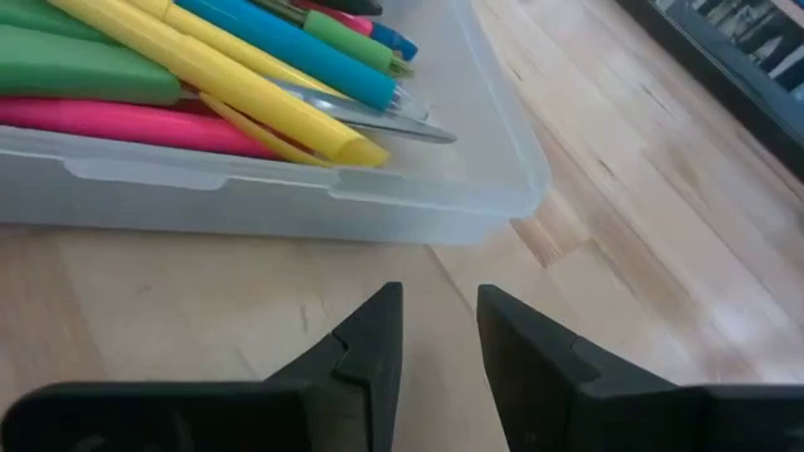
Q1. Could you work out how far sideways the hand needs to shift to line up with the blue pen near column 295, row 57?
A1. 4.2 cm to the left.

Q2. Compute the lateral displacement of the yellow marker near column 239, row 75 from the center of the fingertips.
A2. 5.1 cm to the left, approximately.

Q3. On the wrist camera, does the arm need to shift up or down to be pointed dead at the pink marker near column 138, row 122?
A3. The gripper should go up.

